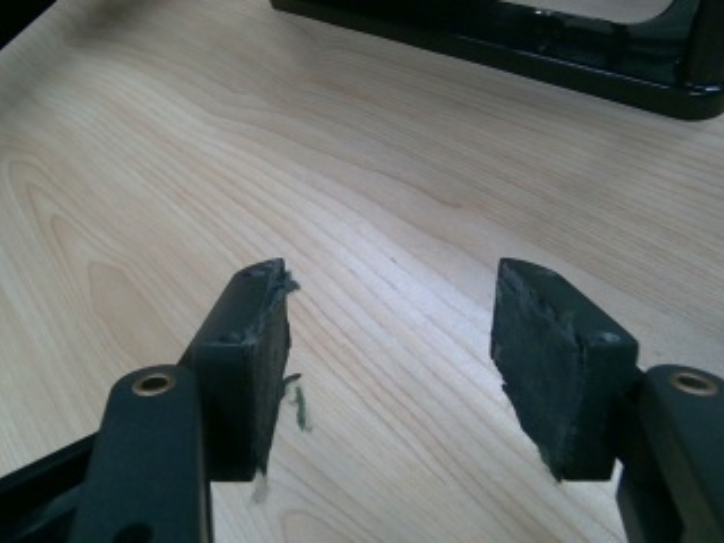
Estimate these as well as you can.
[INFO] the spot at 173,283 depth value (mm): 233
[INFO] the spot at 209,378 depth (mm): 70
[INFO] depth to the spot at 326,182 (mm): 231
